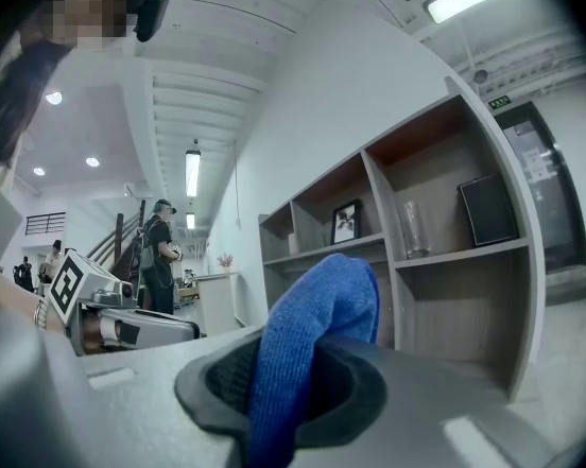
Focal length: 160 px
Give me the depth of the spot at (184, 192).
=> 3040 mm
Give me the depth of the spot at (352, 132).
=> 541 mm
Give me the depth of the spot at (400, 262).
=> 284 mm
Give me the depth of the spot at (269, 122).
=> 1164 mm
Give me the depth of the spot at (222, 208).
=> 2564 mm
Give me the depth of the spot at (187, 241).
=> 3675 mm
